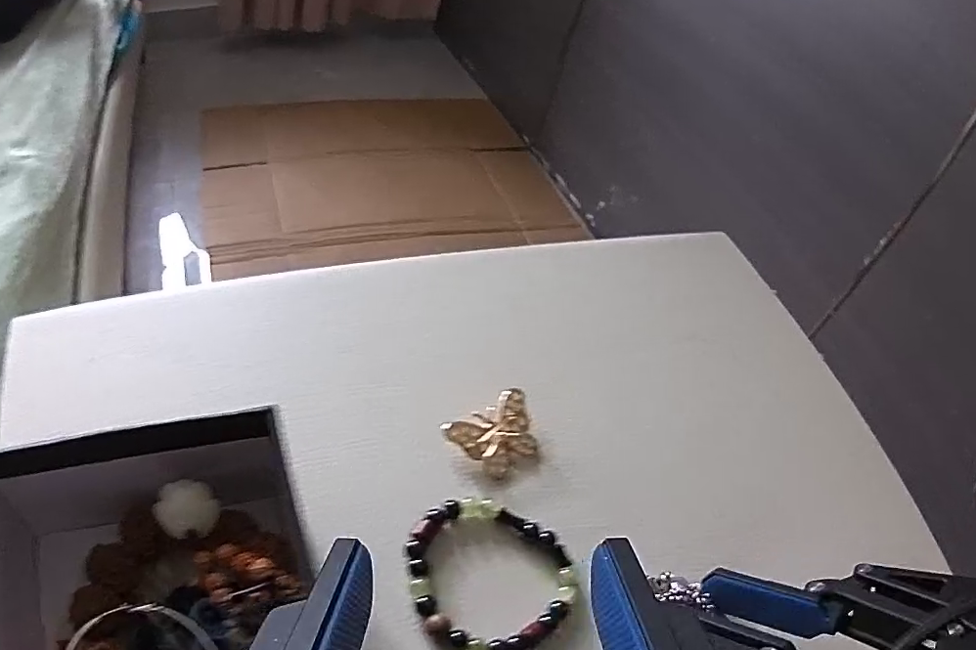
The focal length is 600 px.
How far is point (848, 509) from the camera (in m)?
0.27
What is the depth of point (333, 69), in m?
1.30
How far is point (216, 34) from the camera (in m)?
1.32
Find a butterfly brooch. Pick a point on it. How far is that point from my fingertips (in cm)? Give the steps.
Where the fingertips would meet: at (475, 554), depth: about 13.1 cm
Butterfly brooch: at (491, 439), depth: about 24.6 cm
Forward = object depth - fingertip depth = 24.6 - 13.1 = 11.5 cm
Right of the fingertips: about 0.6 cm
Down from the fingertips: about -1.8 cm
Distance = sqrt(forward^2 + right^2 + down^2) = sqrt(11.5^2 + 0.6^2 + (-1.8)^2) = 11.7 cm
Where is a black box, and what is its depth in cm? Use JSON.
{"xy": [40, 504], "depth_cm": 15.8}
